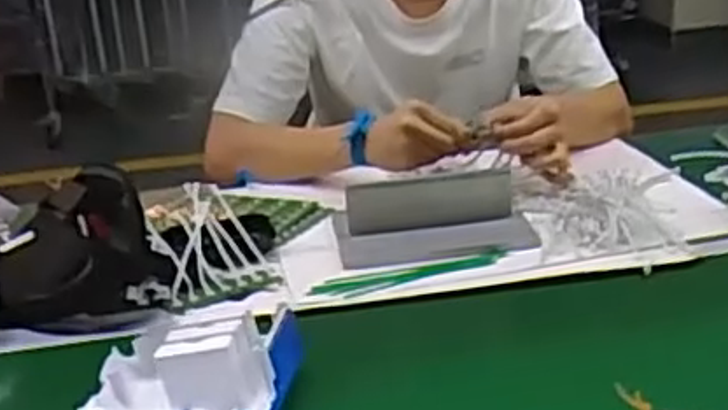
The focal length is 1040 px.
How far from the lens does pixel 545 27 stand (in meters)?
1.342

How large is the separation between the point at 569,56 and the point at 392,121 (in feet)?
1.175

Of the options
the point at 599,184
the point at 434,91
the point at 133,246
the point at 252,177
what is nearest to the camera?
the point at 133,246

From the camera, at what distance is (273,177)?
4.051 feet

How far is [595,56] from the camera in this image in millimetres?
1328

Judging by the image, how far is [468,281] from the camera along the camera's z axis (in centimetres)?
96.0

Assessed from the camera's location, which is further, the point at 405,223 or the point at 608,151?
the point at 608,151

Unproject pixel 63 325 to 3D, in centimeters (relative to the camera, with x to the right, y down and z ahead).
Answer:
(-26.8, 10.8, 94.6)

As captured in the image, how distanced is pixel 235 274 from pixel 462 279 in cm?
21.3

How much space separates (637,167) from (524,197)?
155 mm

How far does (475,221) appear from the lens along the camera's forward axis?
3.412ft

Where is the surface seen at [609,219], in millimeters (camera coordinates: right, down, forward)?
(242, 14, 1007)

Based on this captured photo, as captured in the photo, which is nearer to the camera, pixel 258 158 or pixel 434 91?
pixel 258 158

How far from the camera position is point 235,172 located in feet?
4.077

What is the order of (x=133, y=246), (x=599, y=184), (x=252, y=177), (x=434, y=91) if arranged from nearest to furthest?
(x=133, y=246) → (x=599, y=184) → (x=252, y=177) → (x=434, y=91)

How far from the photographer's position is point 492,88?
1400 mm

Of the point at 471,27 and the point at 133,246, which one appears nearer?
the point at 133,246

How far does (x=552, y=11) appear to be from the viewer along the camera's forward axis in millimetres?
1346

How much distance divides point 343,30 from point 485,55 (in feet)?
0.641

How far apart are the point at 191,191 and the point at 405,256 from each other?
22.2 centimetres

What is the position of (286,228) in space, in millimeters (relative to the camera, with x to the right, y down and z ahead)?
(-80, 24, 1072)

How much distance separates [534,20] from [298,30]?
0.310 metres

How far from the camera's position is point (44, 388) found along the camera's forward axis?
38.96 inches
